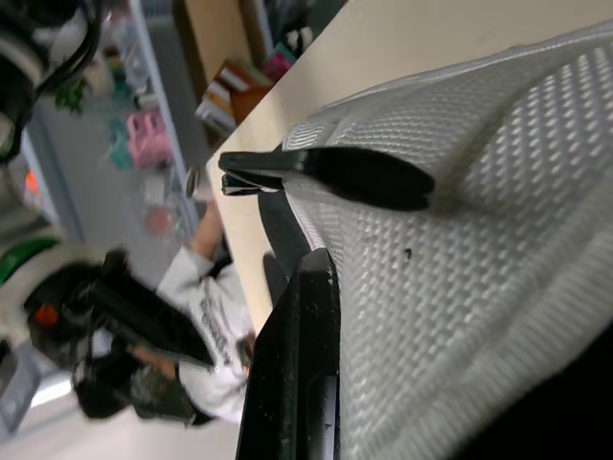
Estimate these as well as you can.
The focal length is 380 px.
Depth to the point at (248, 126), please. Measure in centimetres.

39.7 cm

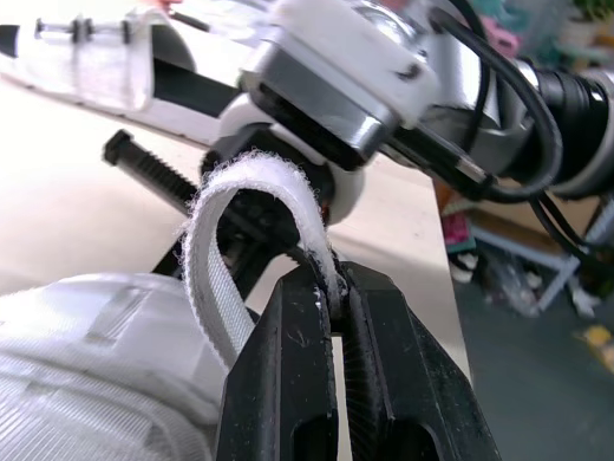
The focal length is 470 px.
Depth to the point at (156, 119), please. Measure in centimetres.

35.0 cm

